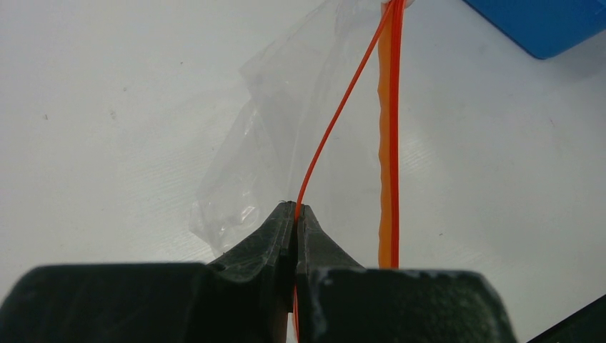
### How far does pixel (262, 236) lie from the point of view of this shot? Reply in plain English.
The camera sees pixel (262, 236) at a depth of 101 mm.

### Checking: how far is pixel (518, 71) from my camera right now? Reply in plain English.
Pixel (518, 71) has a depth from the camera of 446 mm.

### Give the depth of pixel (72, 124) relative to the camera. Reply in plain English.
The camera is separated from pixel (72, 124) by 360 mm.

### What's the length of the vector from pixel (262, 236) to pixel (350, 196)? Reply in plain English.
The estimated distance from pixel (350, 196) to pixel (262, 236) is 277 mm.

